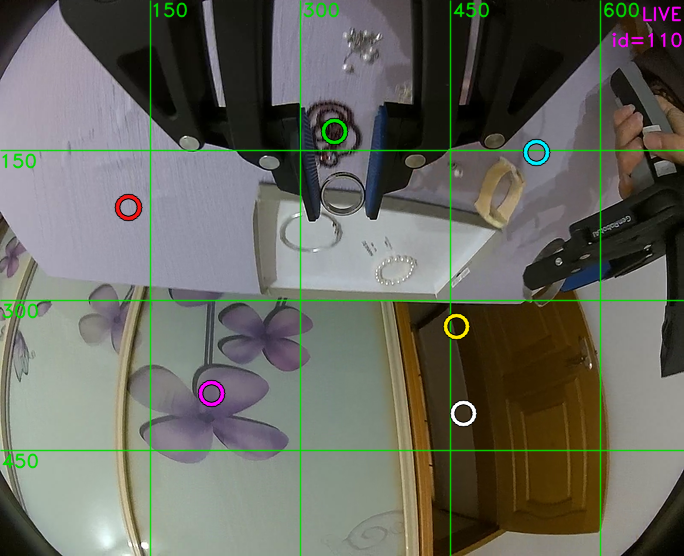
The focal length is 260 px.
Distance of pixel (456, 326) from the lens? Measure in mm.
1896
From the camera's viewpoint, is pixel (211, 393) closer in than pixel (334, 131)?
no
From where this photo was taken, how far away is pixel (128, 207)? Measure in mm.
231
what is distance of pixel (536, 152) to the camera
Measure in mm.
208
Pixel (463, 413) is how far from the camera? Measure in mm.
1733
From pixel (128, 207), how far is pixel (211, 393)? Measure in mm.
547
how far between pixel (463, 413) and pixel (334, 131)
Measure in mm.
2169
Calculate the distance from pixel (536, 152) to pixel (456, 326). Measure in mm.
1890
